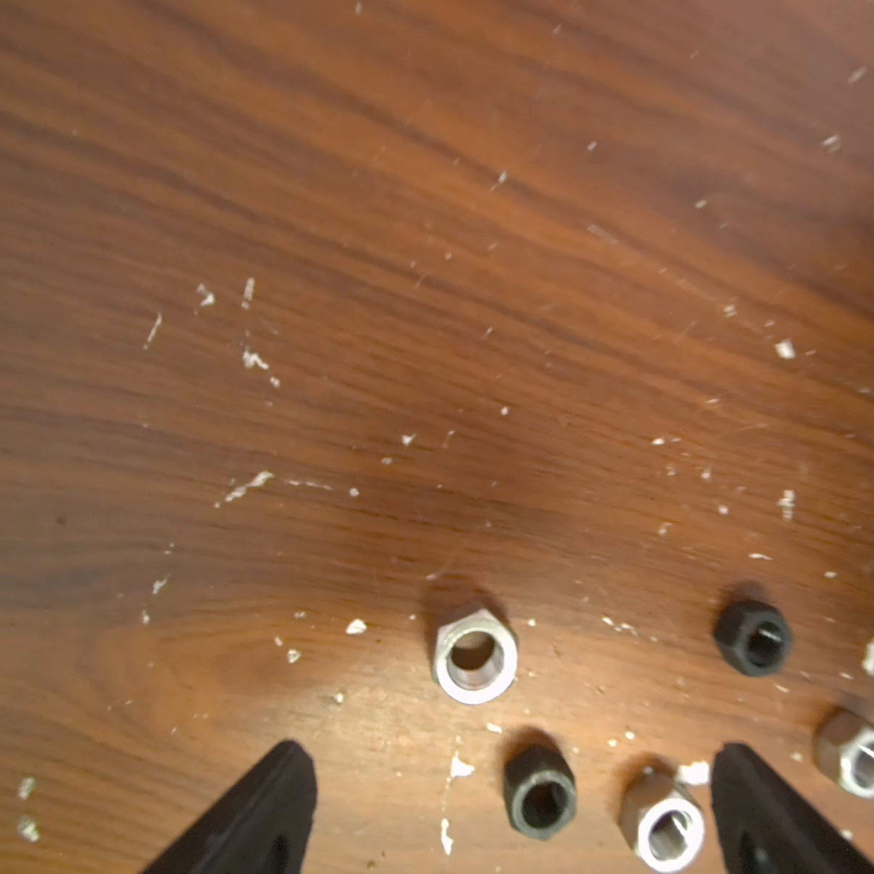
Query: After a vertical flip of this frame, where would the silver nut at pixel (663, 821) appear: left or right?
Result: right
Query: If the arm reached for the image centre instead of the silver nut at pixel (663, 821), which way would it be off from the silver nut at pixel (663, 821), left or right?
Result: left
